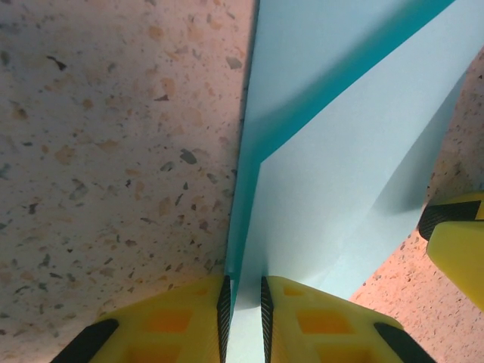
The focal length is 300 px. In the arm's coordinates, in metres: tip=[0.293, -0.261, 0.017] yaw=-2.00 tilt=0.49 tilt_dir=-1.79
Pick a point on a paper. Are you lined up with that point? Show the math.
Paper: pixel (340, 190)
Where the gripper would land: (241, 282)
Gap right in the picture ~ 0.039 m
Gap up in the picture ~ 0.026 m
Picture right, in the arm's axes = (cos(yaw), sin(yaw)) = (cos(-2.00), sin(-2.00)) = (-0.416, -0.909)
Picture up, in the arm's axes = (-sin(yaw), cos(yaw)) = (0.909, -0.416)
Move = gap right * picture right + gap up * picture up = 0.039 * (-0.416, -0.909) + 0.026 * (0.909, -0.416) = (0.007, -0.046) m
Target = tip + move = (0.293, -0.261) + (0.007, -0.046) = (0.300, -0.307) m
Distance to move = sqrt(0.007**2 + (-0.046)**2) = 0.047 m
Lined up (within 0.02 m)? 0.047 >= 0.02, so no
